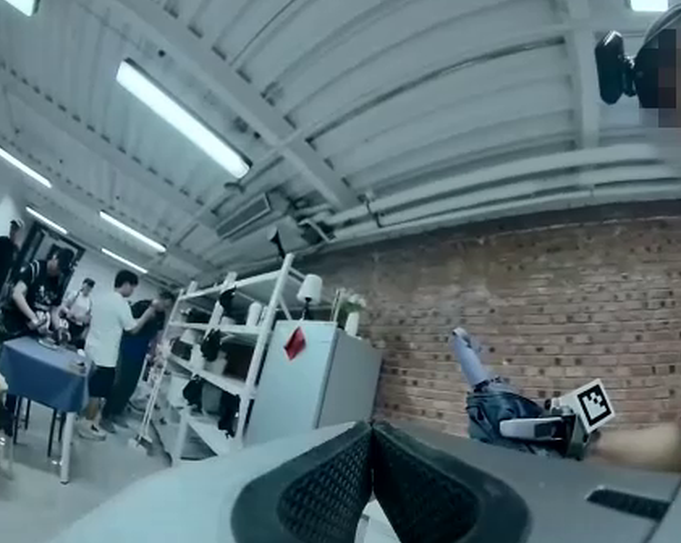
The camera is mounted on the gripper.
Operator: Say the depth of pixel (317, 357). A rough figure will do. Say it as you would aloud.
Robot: One hundred twenty-two centimetres.
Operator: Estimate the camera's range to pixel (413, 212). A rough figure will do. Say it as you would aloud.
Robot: One hundred eighty centimetres.
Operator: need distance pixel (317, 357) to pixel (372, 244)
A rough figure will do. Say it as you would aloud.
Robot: One hundred thirty-six centimetres.
